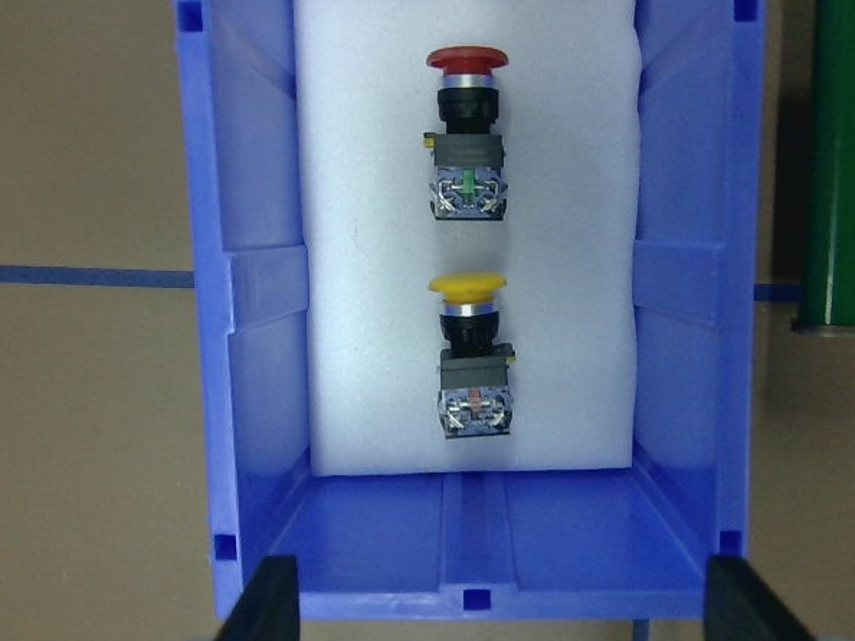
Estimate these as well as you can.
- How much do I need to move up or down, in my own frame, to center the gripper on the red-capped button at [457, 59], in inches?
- 6.4 inches up
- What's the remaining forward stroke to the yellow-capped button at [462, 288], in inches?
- 6.6 inches
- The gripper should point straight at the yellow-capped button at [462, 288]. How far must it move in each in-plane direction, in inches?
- 0.4 inches left, 2.3 inches up
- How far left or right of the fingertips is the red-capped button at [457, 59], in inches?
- 0.5 inches left
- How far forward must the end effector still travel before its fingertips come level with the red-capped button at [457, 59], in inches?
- 6.3 inches
